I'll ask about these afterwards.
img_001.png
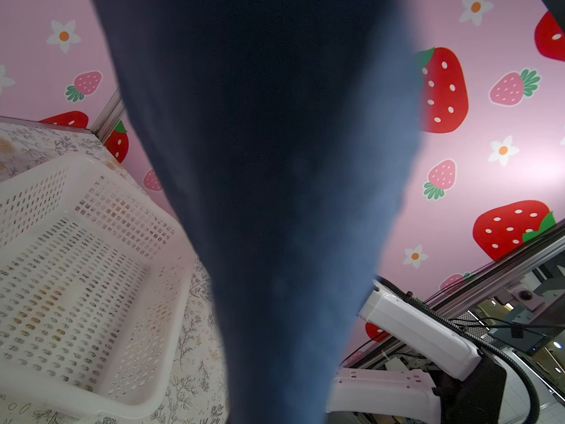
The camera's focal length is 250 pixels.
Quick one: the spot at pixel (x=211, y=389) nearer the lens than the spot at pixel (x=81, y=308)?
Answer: No
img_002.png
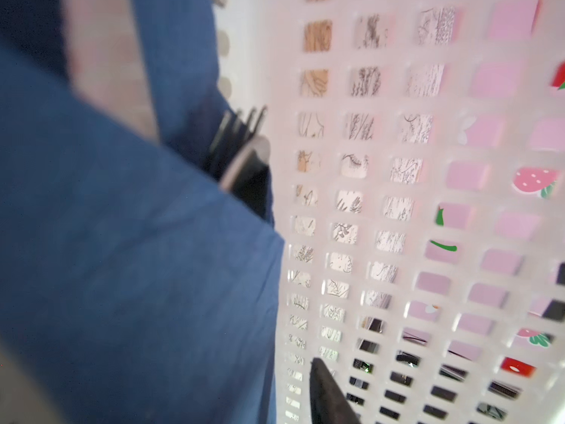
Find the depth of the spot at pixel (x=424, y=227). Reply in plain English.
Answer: The distance from the camera to the spot at pixel (x=424, y=227) is 80 millimetres.
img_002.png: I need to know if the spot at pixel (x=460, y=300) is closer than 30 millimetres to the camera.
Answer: No
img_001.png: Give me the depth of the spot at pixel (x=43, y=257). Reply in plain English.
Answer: The spot at pixel (x=43, y=257) appears at a camera distance of 366 millimetres.
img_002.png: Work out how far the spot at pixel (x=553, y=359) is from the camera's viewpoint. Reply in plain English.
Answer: From the lens, the spot at pixel (x=553, y=359) is about 79 millimetres away.
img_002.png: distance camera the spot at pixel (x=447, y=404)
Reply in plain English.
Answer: From the lens, the spot at pixel (x=447, y=404) is about 97 millimetres away.
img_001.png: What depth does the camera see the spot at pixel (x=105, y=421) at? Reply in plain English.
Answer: The spot at pixel (x=105, y=421) has a depth from the camera of 295 millimetres.
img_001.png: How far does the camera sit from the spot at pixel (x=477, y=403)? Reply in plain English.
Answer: The distance between the camera and the spot at pixel (x=477, y=403) comes out to 381 millimetres.
